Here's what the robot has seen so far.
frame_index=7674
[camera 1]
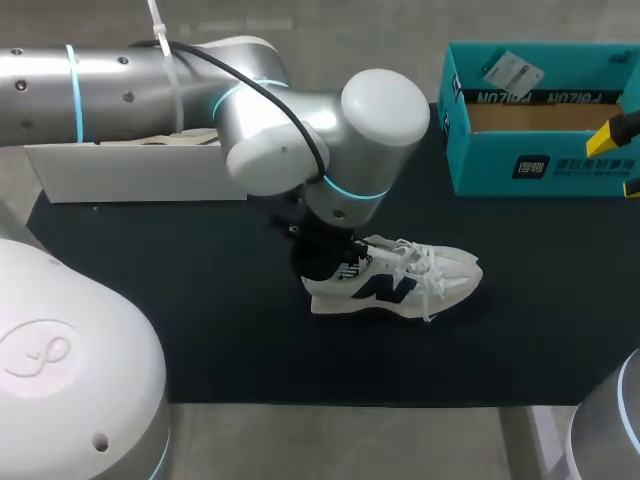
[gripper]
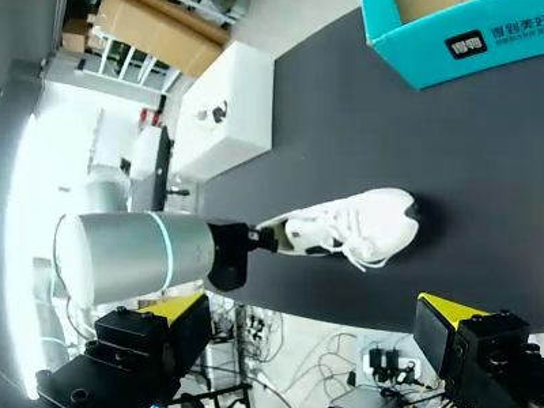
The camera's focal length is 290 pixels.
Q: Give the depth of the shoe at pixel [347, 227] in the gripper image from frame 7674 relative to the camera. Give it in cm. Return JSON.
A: {"value_cm": 41}
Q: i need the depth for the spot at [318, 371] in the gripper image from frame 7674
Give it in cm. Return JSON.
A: {"value_cm": 146}
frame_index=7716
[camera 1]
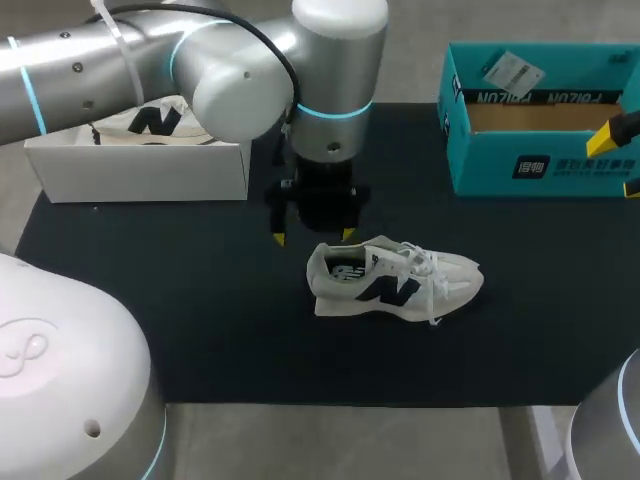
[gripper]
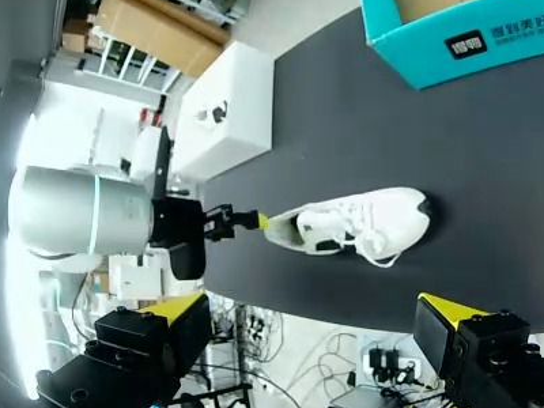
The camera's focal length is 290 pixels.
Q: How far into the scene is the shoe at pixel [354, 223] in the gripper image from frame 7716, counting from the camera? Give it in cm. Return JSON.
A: {"value_cm": 42}
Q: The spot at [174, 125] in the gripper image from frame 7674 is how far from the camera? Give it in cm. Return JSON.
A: {"value_cm": 424}
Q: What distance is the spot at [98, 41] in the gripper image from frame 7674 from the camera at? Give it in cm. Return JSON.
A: {"value_cm": 355}
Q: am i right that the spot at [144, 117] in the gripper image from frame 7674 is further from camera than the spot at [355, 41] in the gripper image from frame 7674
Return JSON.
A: {"value": true}
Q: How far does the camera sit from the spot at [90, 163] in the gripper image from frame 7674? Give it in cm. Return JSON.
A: {"value_cm": 360}
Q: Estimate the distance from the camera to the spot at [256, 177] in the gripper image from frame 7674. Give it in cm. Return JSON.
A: {"value_cm": 78}
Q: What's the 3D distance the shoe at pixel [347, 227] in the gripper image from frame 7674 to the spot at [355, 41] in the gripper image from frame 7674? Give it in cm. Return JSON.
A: {"value_cm": 43}
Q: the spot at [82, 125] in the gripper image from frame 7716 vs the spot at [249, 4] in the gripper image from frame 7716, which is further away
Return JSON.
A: {"value": "spot at [82, 125] in the gripper image from frame 7716"}
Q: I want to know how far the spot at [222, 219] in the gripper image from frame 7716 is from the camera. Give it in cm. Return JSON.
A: {"value_cm": 40}
